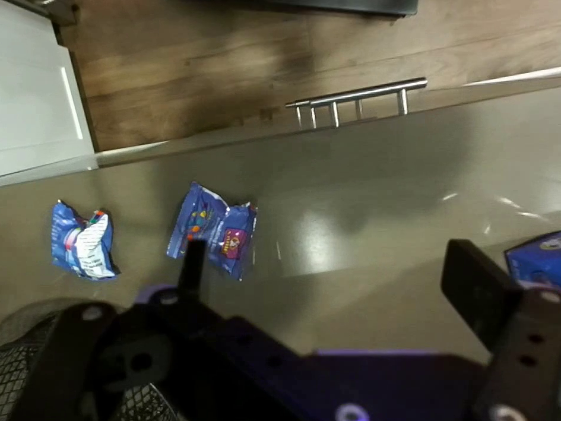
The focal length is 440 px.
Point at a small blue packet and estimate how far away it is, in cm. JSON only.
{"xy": [82, 238], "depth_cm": 36.9}
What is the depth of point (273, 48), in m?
1.189
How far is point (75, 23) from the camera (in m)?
1.209
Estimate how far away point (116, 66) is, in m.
1.228
